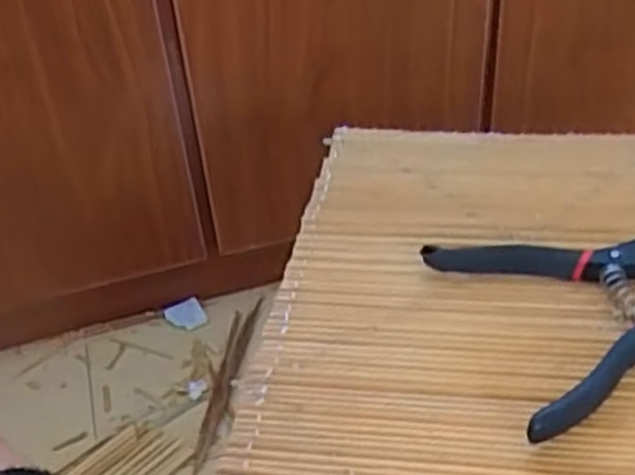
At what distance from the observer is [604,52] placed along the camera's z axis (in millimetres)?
1060

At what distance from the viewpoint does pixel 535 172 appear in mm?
546

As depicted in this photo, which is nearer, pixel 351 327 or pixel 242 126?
pixel 351 327

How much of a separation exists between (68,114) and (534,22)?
0.574m

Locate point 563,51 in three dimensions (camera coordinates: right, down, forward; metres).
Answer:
(0.322, -0.243, 1.047)

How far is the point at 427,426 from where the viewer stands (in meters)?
0.395

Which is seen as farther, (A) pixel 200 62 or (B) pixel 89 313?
(B) pixel 89 313

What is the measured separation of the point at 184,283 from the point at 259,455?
676 millimetres

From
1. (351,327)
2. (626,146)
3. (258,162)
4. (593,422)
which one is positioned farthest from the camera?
(258,162)

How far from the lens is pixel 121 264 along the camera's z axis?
0.980 m

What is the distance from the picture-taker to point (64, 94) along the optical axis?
0.826 meters

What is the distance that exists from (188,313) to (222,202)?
163 millimetres

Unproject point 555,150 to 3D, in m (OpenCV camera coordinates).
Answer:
(0.168, -0.061, 0.566)

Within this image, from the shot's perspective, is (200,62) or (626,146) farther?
(200,62)

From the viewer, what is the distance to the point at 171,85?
0.883m

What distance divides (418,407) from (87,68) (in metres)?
0.564

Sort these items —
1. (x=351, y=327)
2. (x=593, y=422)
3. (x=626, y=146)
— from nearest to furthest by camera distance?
(x=593, y=422) < (x=351, y=327) < (x=626, y=146)

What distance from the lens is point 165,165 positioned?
0.927m

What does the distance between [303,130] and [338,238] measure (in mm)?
506

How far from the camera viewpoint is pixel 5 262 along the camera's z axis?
935mm

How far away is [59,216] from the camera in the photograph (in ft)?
3.010

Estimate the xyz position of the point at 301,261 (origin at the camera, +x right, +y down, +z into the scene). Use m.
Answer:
(-0.010, 0.015, 0.498)

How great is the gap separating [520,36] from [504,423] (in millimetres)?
736
